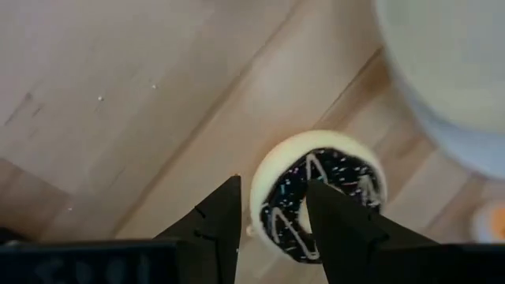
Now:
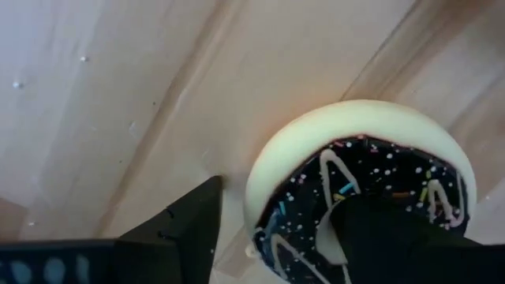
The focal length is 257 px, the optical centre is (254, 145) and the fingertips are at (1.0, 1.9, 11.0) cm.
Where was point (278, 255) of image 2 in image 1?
[275, 224]
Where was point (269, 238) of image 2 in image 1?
[271, 211]
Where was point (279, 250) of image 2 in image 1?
[277, 219]
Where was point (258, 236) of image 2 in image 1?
[264, 209]
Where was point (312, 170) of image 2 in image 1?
[301, 165]
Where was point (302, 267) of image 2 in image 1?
[289, 233]
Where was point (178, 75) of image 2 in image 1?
[215, 103]
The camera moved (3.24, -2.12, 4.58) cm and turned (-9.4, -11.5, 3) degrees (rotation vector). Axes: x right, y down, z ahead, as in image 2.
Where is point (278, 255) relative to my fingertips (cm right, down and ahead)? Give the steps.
Same point in image 1: (275, 224)
Lens distortion: small
Without the rotation = (275, 224) rotated by (9.4, 11.5, -3) degrees = (330, 179)
Disparity in y = 179 - 255 = -76 px
Pixels from centre = 179 - 145 = 34 px
Depth = (focal length * move down - pixels from centre * move ahead) / disparity = (257 * (-2.12) - 34 * 4.58) / (-76) = (-544.84 - 155.72) / (-76) = -700.56 / (-76) = 9.2 cm
Right of the camera = (x - centre x) * depth / focal length = (278 - 254) * 9.2 / 257 = 0.9 cm
Down from the camera = (y - centre y) * depth / focal length = (255 - 145) * 9.2 / 257 = 3.9 cm
Offset = (right, down, depth) - fingertips = (0.9, 3.9, 9.2) - (1.0, 1.9, 11.0) = (-0.1, 2.0, -1.8) cm
Between the fingers? maybe
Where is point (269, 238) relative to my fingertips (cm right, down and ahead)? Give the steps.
Same point in image 1: (271, 211)
Lens distortion: small
Without the rotation = (271, 211) rotated by (9.4, 11.5, -3) degrees = (325, 167)
Disparity in y = 167 - 238 = -71 px
Pixels from centre = 167 - 145 = 22 px
Depth = (focal length * move down - pixels from centre * move ahead) / disparity = (257 * (-2.12) - 22 * 4.58) / (-71) = (-544.84 - 100.76) / (-71) = -645.6 / (-71) = 9.1 cm
Right of the camera = (x - centre x) * depth / focal length = (269 - 254) * 9.1 / 257 = 0.5 cm
Down from the camera = (y - centre y) * depth / focal length = (238 - 145) * 9.1 / 257 = 3.3 cm
Offset = (right, down, depth) - fingertips = (0.5, 3.3, 9.1) - (1.0, 1.9, 11.0) = (-0.5, 1.4, -1.9) cm
Between the fingers? yes
